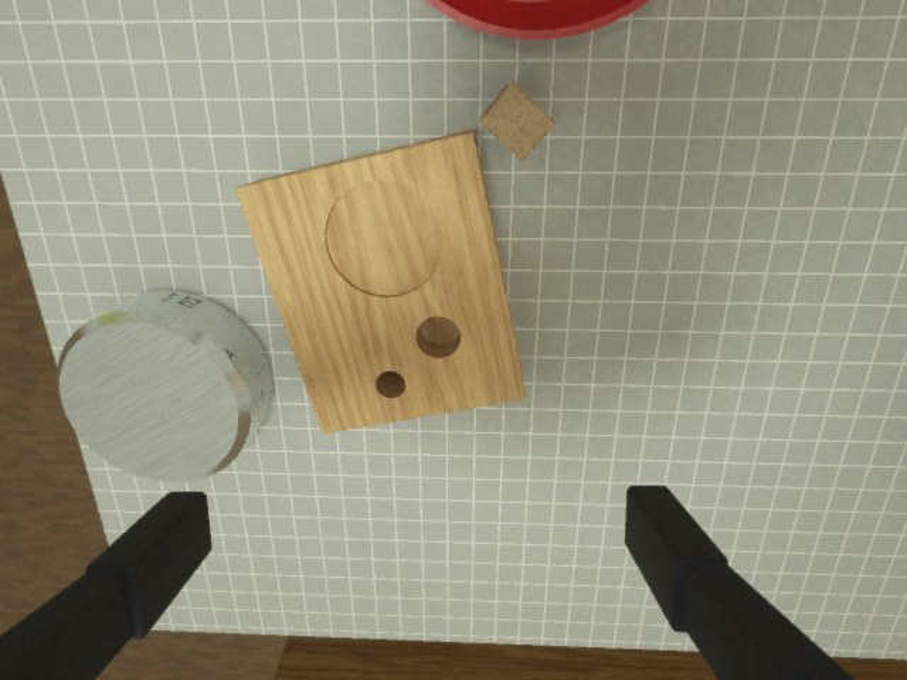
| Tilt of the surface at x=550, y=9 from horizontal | 64 degrees |
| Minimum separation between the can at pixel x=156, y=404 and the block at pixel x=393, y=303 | 0.024m |
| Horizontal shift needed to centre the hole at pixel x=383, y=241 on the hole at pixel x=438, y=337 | 0.045m |
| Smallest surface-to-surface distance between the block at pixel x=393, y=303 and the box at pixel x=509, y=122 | 0.005m |
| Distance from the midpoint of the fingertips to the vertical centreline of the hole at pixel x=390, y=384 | 0.027m |
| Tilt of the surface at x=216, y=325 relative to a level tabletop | 90 degrees |
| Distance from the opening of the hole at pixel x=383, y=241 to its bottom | 0.003m |
